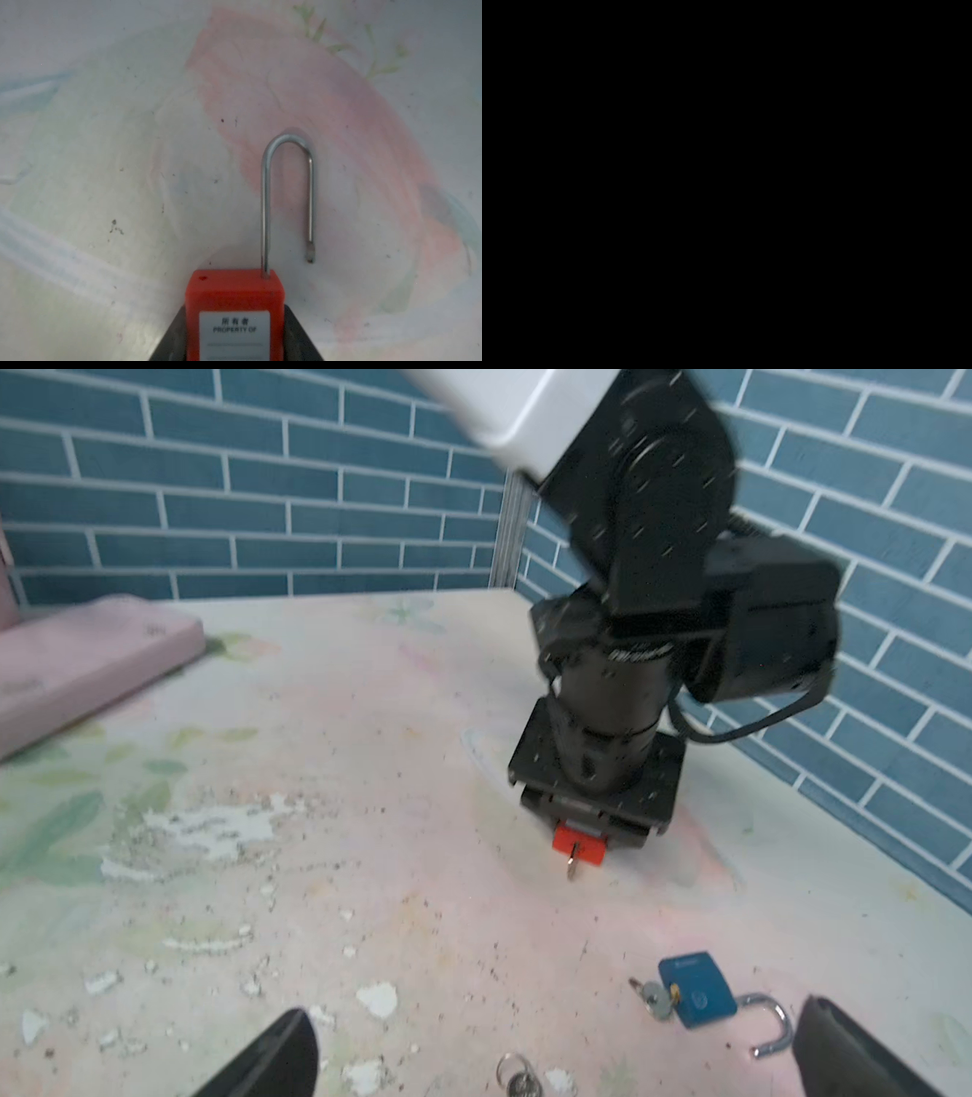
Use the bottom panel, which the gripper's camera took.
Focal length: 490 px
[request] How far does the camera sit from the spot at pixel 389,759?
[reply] 0.422 m
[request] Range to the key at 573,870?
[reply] 0.355 m
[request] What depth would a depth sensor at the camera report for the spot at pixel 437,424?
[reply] 0.688 m
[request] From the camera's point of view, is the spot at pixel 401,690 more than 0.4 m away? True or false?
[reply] true
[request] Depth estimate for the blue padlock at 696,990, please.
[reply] 0.276 m
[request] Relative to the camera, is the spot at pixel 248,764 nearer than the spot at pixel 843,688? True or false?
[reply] true
